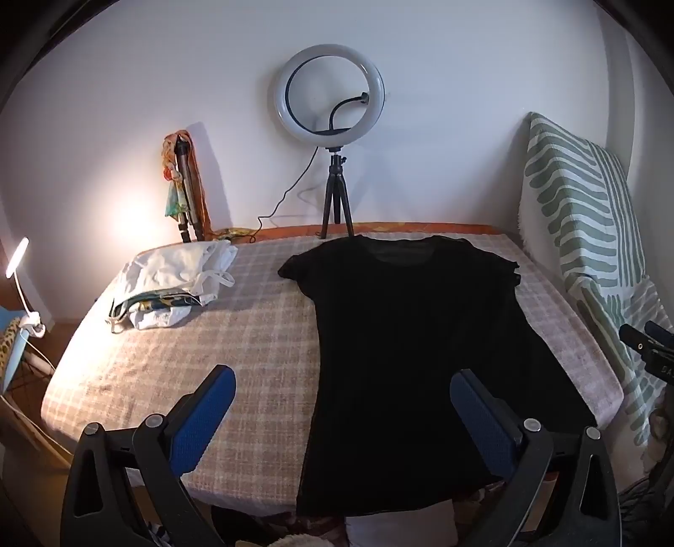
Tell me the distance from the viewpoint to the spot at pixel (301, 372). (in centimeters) 33.0 cm
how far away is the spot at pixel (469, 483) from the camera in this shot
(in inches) 7.9 in
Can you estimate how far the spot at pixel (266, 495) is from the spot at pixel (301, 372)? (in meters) 0.169 m
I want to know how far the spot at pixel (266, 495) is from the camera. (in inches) 8.0 in
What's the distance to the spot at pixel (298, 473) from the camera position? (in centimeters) 22.6 cm
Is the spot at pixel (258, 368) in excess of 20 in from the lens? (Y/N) N
